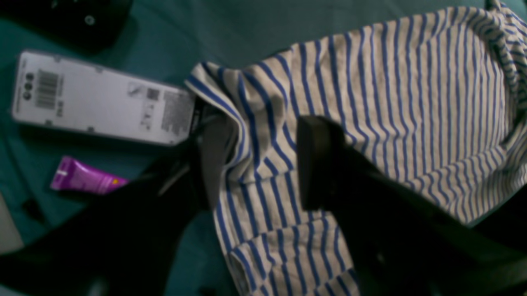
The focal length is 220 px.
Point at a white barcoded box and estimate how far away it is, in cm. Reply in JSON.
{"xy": [103, 107], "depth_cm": 15.7}
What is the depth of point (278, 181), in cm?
23.7
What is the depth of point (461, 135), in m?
0.338
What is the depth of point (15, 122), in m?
0.155
